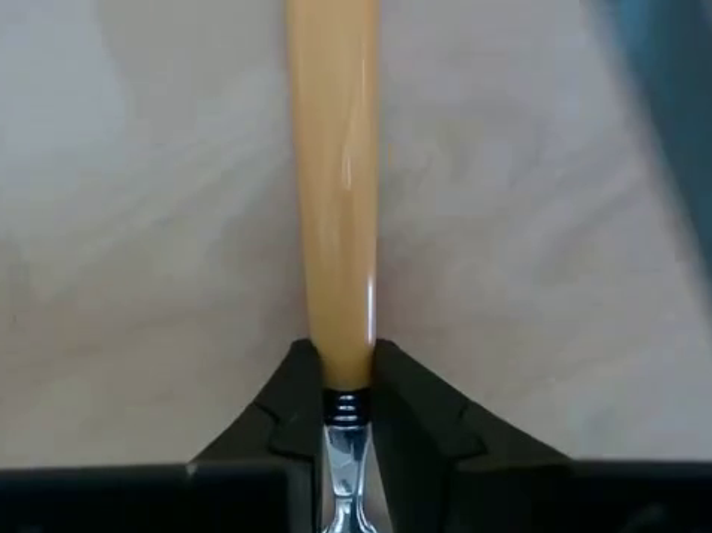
What would it take, sideways and vertically, for the arm to point at the tan wooden handle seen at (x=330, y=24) (m)? Format: JSON Use signs: + is right and up. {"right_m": -0.004, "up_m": 0.069}
Report the distance the tan wooden handle lies ahead of the fingertips along the gripper's heading. In m, please. Format: JSON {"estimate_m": 0.005}
